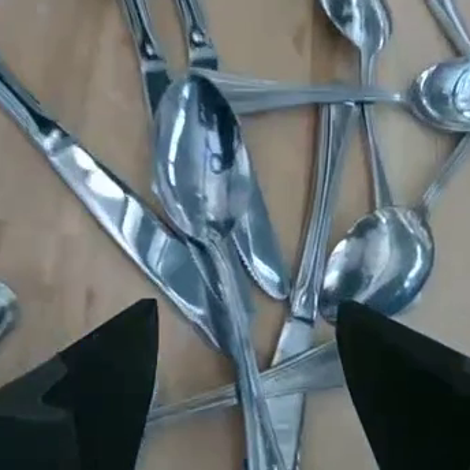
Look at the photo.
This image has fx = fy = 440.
If the spoon at 201,137 is towed to the left on screen, is it being pulled toward the knife at 103,191?
=> yes
Compared with the knife at 103,191, which side edge of the frame is the spoon at 201,137 farther from, right or left?
=> left
